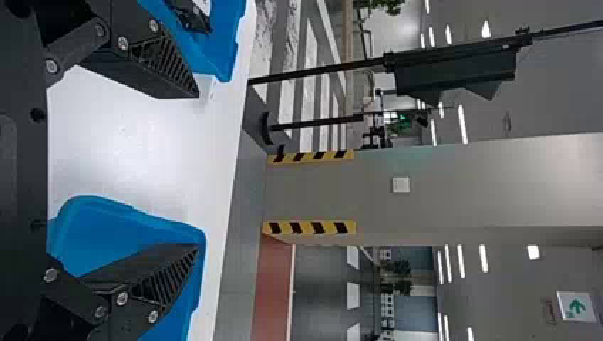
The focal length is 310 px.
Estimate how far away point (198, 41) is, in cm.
63.0
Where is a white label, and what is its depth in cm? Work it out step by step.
Location: (575, 301)
Opposite edges: (577, 293), (577, 320)
Span in pixels = 320 - 293 = 27 px
Physical span ≈ 20.5 cm
Depth = focal length × physical span / span in pixels = 310 × 20.5 / 27 = 235.4 cm
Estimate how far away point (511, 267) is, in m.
3.995
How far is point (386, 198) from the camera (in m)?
2.367
